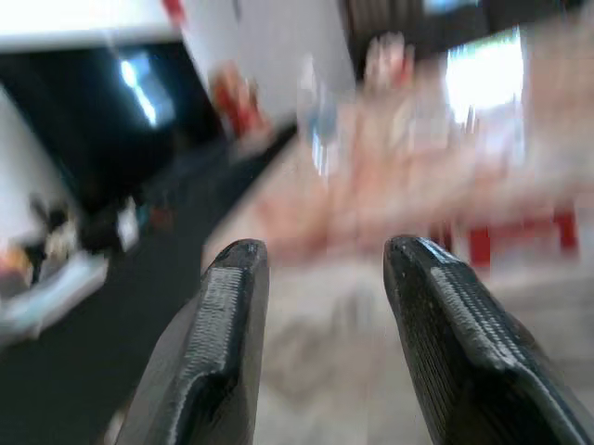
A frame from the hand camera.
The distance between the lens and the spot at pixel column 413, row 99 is 75.9 centimeters.
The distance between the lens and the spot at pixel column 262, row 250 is 9.1 centimeters.
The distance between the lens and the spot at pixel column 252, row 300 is 6.7 centimeters.
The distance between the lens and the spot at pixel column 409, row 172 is 43.9 centimeters.
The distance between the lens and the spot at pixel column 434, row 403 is 6.9 centimeters.
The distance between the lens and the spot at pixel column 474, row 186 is 36.1 centimeters.
